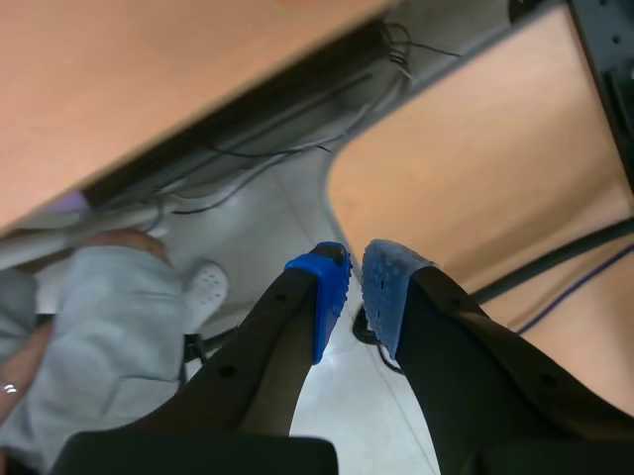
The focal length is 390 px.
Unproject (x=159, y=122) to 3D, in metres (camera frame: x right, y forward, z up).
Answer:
(-0.147, 0.356, 0.113)

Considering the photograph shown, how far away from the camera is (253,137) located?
0.570 meters

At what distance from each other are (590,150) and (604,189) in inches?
1.38

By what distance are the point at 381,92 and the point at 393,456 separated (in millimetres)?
1057

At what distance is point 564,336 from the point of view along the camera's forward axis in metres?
0.352

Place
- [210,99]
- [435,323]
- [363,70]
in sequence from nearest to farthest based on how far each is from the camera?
[435,323] → [210,99] → [363,70]

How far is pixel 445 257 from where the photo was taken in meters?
0.347

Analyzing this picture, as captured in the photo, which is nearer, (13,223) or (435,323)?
(435,323)

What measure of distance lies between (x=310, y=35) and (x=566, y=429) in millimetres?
339

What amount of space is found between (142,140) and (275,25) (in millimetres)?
161

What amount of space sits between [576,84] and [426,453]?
1180 mm

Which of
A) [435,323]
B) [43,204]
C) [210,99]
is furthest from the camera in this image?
[43,204]

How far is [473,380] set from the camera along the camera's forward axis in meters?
0.093

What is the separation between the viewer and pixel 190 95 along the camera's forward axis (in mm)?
347

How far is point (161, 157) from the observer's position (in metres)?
0.520

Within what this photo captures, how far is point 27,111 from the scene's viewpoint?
362 mm

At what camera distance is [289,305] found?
109 millimetres

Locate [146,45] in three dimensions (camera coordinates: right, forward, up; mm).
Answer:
(-153, 340, 176)

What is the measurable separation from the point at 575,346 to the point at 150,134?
0.439 m

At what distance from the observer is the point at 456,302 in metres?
0.112

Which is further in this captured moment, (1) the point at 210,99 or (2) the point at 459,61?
(1) the point at 210,99

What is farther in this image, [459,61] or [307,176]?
[307,176]

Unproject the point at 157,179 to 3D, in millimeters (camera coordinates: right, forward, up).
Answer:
(-231, 549, 93)
